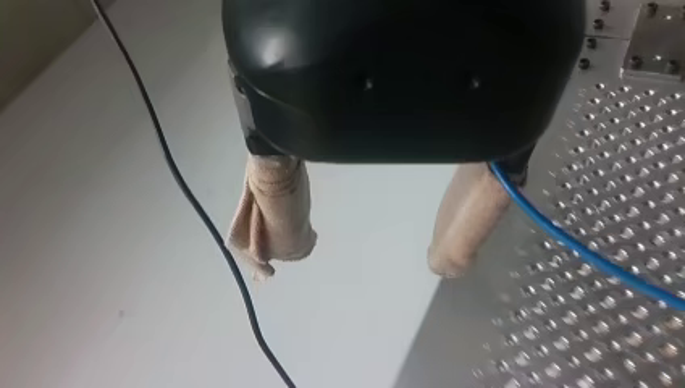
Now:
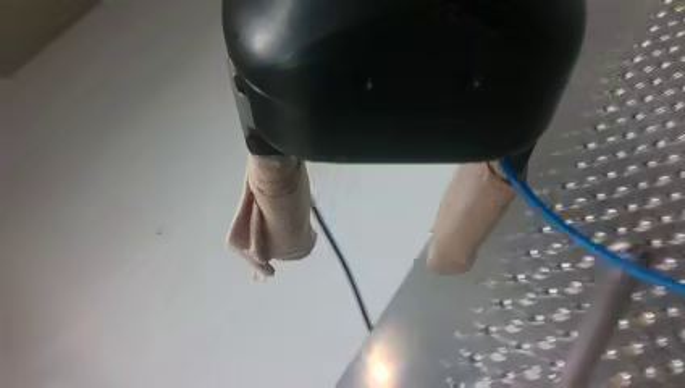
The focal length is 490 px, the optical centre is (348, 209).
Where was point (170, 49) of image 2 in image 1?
[116, 116]
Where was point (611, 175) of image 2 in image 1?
[561, 299]
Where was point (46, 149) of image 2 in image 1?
out of view
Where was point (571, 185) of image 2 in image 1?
[525, 312]
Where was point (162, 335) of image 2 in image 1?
out of view
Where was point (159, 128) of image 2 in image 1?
[112, 201]
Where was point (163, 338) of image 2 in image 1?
out of view
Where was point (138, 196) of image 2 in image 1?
[96, 277]
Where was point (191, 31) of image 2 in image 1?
[136, 96]
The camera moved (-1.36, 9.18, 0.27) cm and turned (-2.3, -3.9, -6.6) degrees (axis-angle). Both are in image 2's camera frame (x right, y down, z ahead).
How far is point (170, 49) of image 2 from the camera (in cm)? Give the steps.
Same point in image 1: (116, 116)
Lens distortion: small
With the camera's turn undone = (116, 116) rotated by (2.3, 3.9, 6.6) degrees = (167, 75)
Disparity in y = 75 − 49 = 26 px
Pixels from centre = 75 − 209 = -134 px
Depth = (focal length × move down − pixels from centre × move ahead) / disparity = (490 × 9.18 − (-134) × 0.27) / 26 = (4498.2 − (-36.18)) / 26 = 4534.38 / 26 = 174.4 cm
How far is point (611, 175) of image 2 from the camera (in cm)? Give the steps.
Same point in image 1: (561, 299)
Lens distortion: small
With the camera's turn undone = (561, 299) rotated by (2.3, 3.9, 6.6) degrees = (589, 308)
Disparity in y = 308 − 175 = 133 px
Pixels from centre = 308 − 209 = 99 px
Depth = (focal length × move down − pixels from centre × move ahead) / disparity = (490 × 9.18 − 99 × 0.27) / 133 = (4498.2 − 26.73) / 133 = 4471.47 / 133 = 33.6 cm
